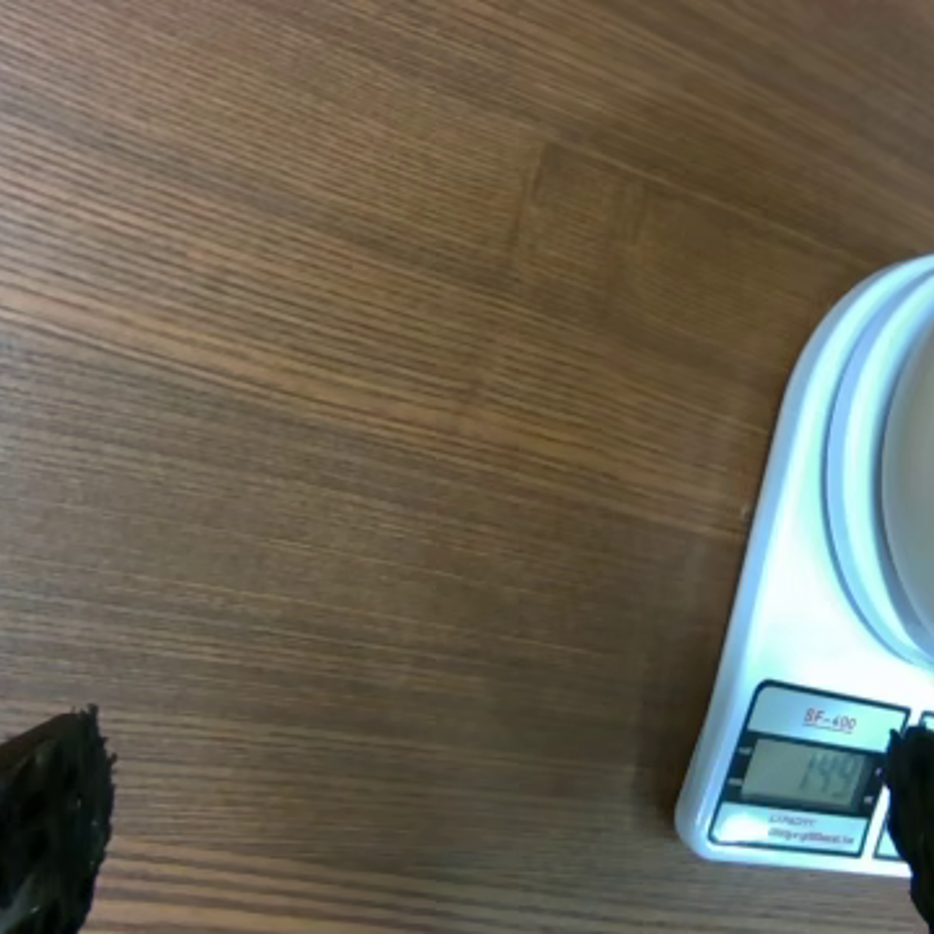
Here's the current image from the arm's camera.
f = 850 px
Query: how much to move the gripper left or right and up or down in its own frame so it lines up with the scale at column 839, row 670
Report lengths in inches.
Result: 4.0 inches right, then 4.1 inches down.
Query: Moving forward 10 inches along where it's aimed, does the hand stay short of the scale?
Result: Nope
